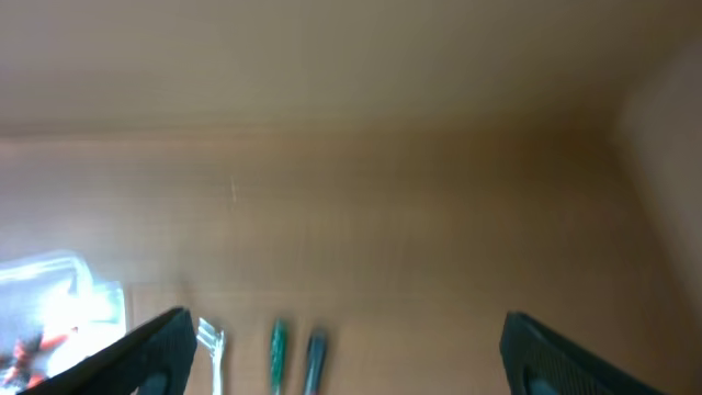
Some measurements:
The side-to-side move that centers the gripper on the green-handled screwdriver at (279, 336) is 79 mm left.
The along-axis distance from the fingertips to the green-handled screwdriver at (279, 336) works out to 228 mm.
